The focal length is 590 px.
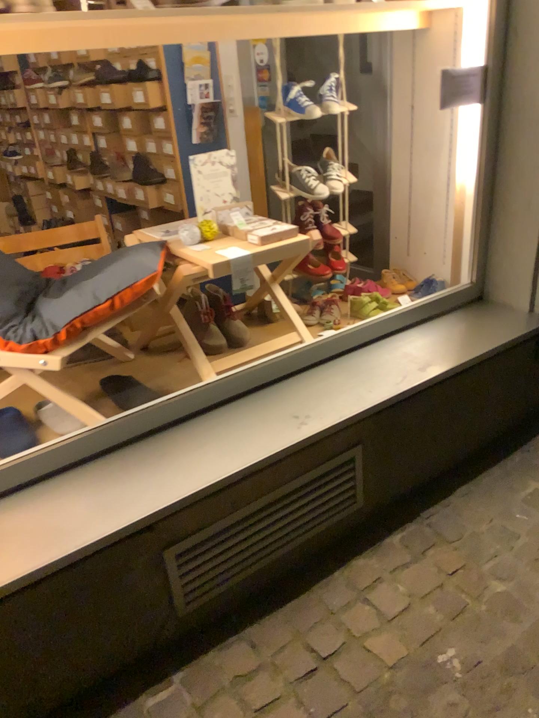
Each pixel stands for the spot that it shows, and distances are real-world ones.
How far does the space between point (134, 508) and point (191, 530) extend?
17cm

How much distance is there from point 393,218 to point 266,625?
165 centimetres

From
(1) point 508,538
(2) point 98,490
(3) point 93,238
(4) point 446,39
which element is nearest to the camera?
(2) point 98,490

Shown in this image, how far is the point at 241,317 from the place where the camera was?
7.47ft

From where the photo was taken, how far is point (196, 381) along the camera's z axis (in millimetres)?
1759

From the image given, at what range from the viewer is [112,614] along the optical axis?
4.51 ft

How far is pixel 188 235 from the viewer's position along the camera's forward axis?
1800mm

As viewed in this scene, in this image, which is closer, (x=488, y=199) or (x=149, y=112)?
(x=488, y=199)

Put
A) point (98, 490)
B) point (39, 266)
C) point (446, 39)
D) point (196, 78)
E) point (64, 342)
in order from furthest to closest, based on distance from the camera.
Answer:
point (196, 78) > point (39, 266) > point (446, 39) > point (64, 342) > point (98, 490)

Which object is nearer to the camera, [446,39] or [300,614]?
[300,614]

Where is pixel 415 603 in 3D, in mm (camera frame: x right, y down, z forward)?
(388, 664, 1561)

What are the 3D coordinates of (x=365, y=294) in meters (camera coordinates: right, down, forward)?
(0.38, -0.22, 2.33)

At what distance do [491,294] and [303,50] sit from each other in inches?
56.6

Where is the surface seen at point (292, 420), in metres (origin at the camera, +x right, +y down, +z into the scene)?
(0.06, 0.19, 1.60)

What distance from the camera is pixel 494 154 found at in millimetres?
2053

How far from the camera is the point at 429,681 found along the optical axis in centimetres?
137

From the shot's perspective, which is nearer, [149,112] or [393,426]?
[393,426]

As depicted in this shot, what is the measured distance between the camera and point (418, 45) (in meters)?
2.12

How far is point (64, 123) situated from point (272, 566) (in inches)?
137

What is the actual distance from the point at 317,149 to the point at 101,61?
55.8 inches

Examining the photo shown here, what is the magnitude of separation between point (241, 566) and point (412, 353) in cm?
85

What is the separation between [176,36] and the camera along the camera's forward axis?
63.4 inches

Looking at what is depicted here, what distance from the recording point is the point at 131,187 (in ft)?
11.4
